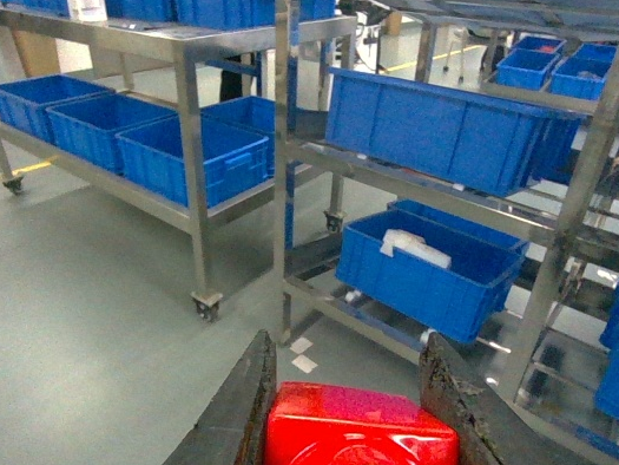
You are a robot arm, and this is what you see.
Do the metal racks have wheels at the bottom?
Yes, they have casters.
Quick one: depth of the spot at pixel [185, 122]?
1.25 metres.
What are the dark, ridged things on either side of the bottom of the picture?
They look like the fingers of the gripper.
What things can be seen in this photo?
Metal racks, blue bins, a shiny red object, dark gripper fingers and a grey floor.
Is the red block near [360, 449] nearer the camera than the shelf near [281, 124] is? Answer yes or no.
Yes.
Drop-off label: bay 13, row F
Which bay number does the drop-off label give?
Bay 13
